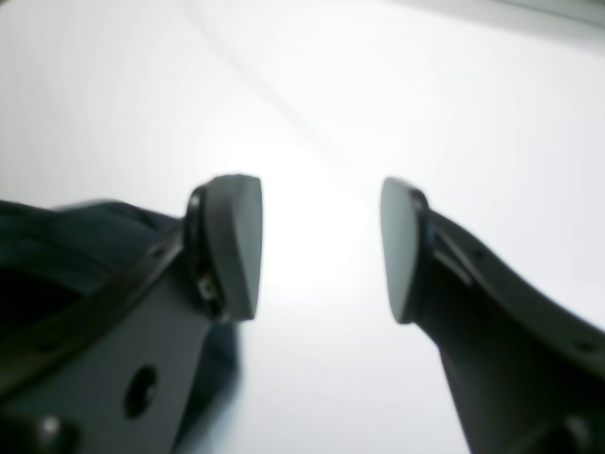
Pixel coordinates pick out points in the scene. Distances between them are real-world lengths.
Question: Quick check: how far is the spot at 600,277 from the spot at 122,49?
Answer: 499 millimeters

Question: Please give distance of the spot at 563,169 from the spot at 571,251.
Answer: 88 millimeters

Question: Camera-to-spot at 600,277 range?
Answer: 233 millimeters

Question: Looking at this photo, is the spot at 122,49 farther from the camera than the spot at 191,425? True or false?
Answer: true

